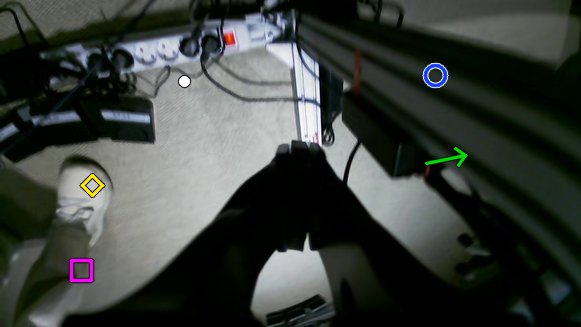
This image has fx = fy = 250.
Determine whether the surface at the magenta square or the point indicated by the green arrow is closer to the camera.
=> the point indicated by the green arrow
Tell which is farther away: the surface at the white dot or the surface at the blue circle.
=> the surface at the white dot
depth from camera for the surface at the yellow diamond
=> around 25.0 inches
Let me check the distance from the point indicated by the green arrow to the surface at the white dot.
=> around 22.8 inches
